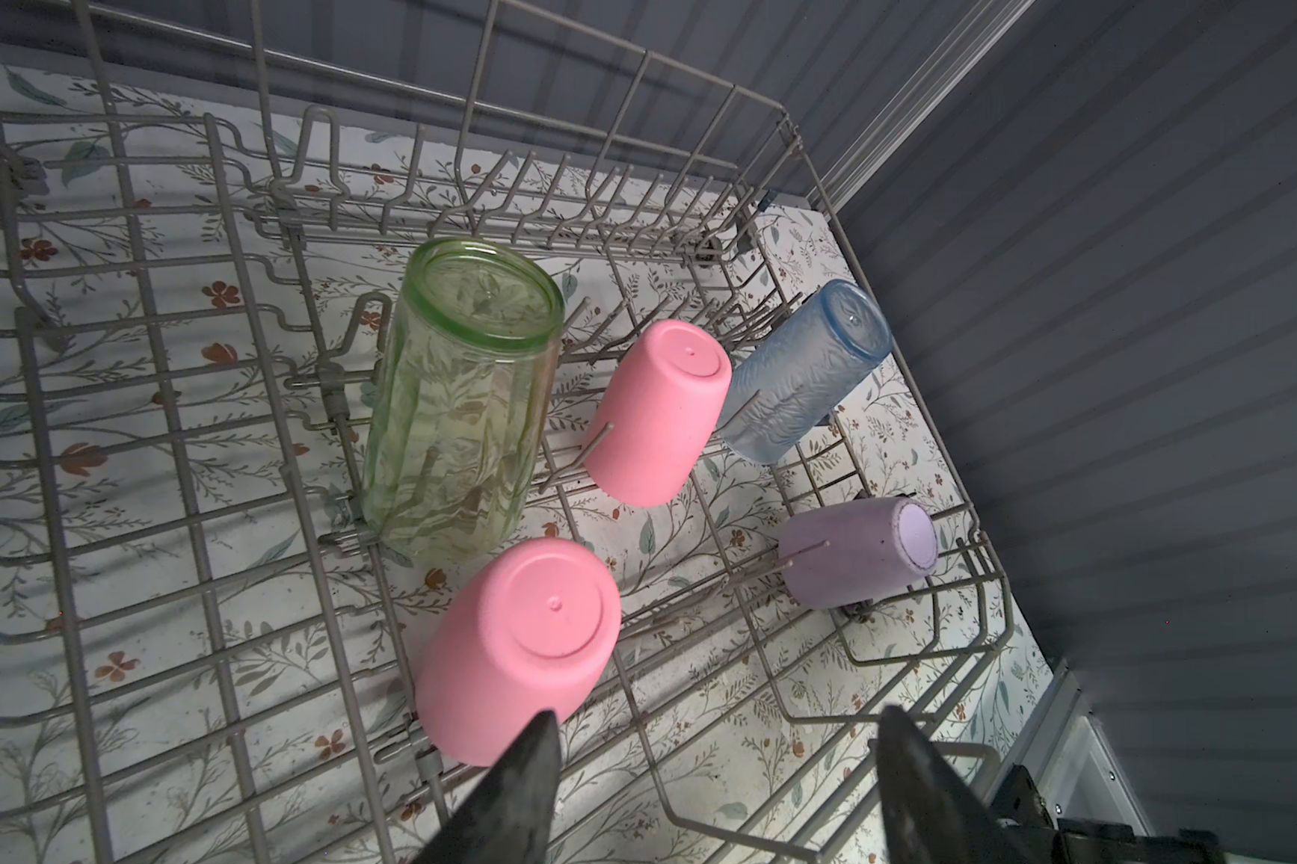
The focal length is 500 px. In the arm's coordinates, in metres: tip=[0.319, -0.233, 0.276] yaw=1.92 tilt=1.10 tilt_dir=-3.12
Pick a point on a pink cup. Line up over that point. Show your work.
Pink cup: pixel (520, 649)
Spot straight below the gripper: (464, 765)
Gap right in the image ≈ -0.012 m (measured parallel to the ground, though from here the point appears right of the landing spot)
Gap up in the image ≈ 0.033 m
Image right, in the arm's axes = (cos(yaw), sin(yaw)) = (cos(1.92), sin(1.92)) = (-0.342, 0.940)
Image up, in the arm's axes = (-sin(yaw), cos(yaw)) = (-0.940, -0.342)
Move = gap right × image right + gap up × image up = -0.012 × (-0.342, 0.940) + 0.033 × (-0.940, -0.342) = (-0.027, -0.023) m
Target = tip + move = (0.319, -0.233) + (-0.027, -0.023) = (0.292, -0.256) m
Distance to move = √((-0.027)² + (-0.023)²) = 0.035 m
Lined up already (within 0.02 m)? 0.035 ≥ 0.02, so no
